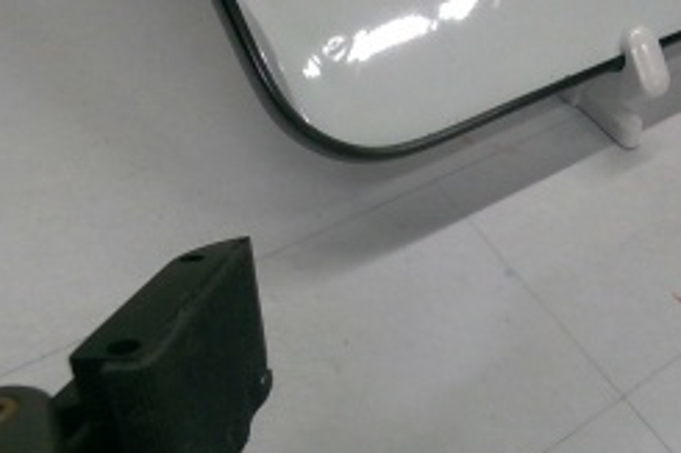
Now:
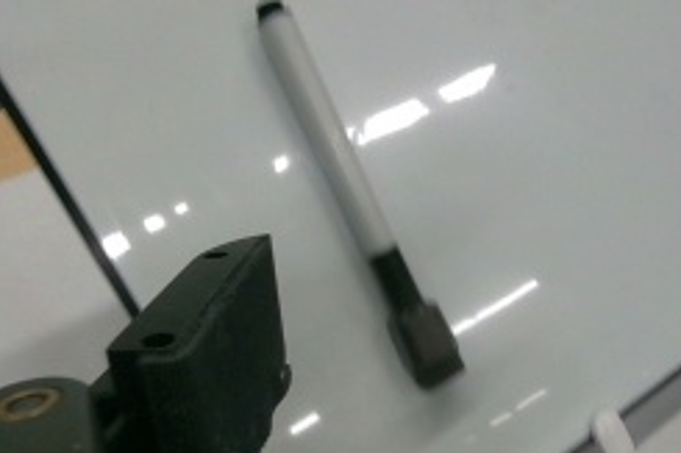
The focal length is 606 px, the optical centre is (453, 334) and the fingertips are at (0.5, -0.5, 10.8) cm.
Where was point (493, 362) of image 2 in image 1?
out of view
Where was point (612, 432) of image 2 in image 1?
[648, 52]
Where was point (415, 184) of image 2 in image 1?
out of view
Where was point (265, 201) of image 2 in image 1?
out of view
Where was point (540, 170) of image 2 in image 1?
out of view
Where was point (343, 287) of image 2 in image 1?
out of view
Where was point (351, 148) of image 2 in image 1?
out of view
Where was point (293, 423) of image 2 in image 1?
out of view
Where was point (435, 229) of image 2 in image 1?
out of view
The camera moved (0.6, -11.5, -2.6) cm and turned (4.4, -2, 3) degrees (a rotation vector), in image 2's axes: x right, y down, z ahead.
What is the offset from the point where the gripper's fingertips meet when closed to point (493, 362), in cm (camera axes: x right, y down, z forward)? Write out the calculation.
Match in image 1: out of view, so can't triangulate
Estimated depth ≈ 20.4 cm
Right of the camera = (x - centre x) * depth / focal length = (493 - 453) * 20.4 / 606 = 1.3 cm
Down from the camera = (y - centre y) * depth / focal length = (362 - 334) * 20.4 / 606 = 0.9 cm
From the fingertips = (right, down, depth) - fingertips = (1.3, 0.9, 20.4) - (0.5, -0.5, 10.8) = (0.8, 1.4, 9.6) cm
Is that point where the fingertips would close? no
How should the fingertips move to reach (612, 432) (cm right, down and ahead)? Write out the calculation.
Match in image 1: (648, 52)
Lens distortion: small
With the camera's turn undone = (648, 52) rotated by (-4.4, 2, -3) degrees = (651, 94)
Parallax in y = 94 - 432 = -338 px
Pixels from centre = 94 - 334 = -240 px
Depth = (focal length * move down - pixels from centre * move ahead) / parallax = (606 * (-11.5) - (-240) * (-2.6)) / (-338) = (-6969 - 624) / (-338) = -7593 / (-338) = 22.5 cm
Right of the camera = (x - centre x) * depth / focal length = (612 - 453) * 22.5 / 606 = 5.9 cm
Down from the camera = (y - centre y) * depth / focal length = (432 - 334) * 22.5 / 606 = 3.6 cm
From the fingertips = (right, down, depth) - fingertips = (5.9, 3.6, 22.5) - (0.5, -0.5, 10.8) = (5.4, 4.1, 11.7) cm
Is that point where the fingertips would close? no
